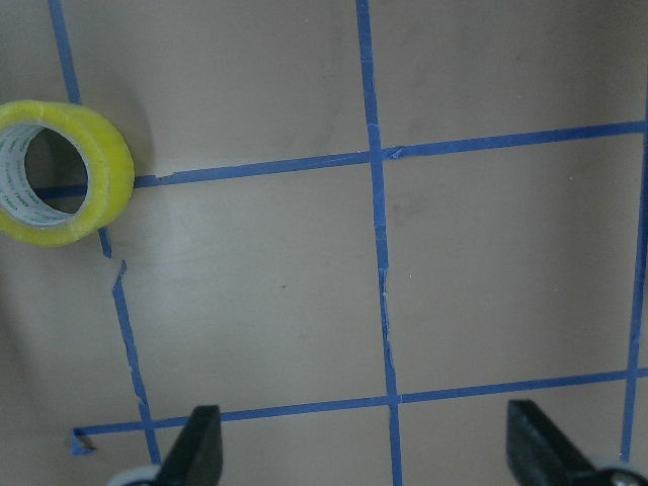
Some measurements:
In this photo, of the point at (x=277, y=439) and the point at (x=294, y=51), the one closer to the camera is the point at (x=294, y=51).
In this image, the depth of the point at (x=418, y=331) is roughly 45 cm.
From where the picture was taken, the point at (x=179, y=114) is about 39 cm away.
